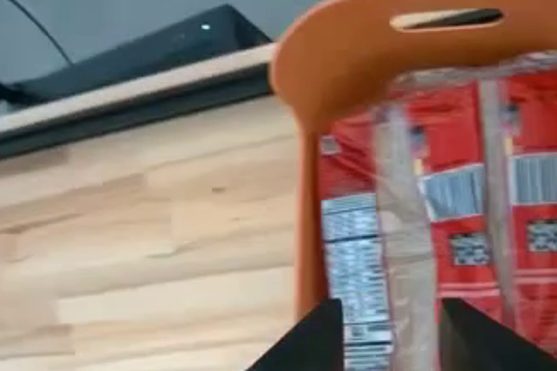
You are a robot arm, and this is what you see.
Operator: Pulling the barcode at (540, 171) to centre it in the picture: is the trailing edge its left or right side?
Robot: Right.
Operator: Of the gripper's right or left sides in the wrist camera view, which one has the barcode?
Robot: Right.
